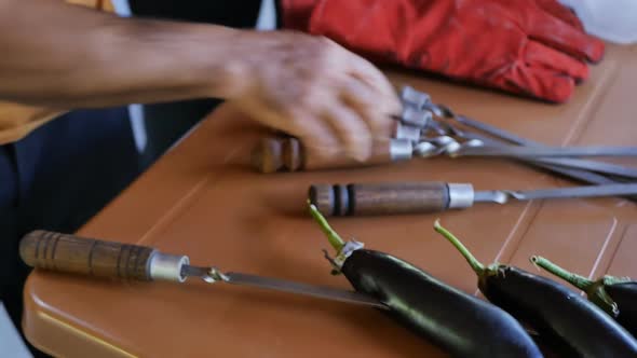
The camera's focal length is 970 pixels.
The span of the metal skewer at pixel (152, 266) from edge to edge is 0.024 m.
The eggplant stem at pixel (582, 285) is at a depth of 0.769 m.
The direct distance between the eggplant stem at pixel (582, 285) and the metal skewer at pixel (152, 266) works out to 0.346 m.
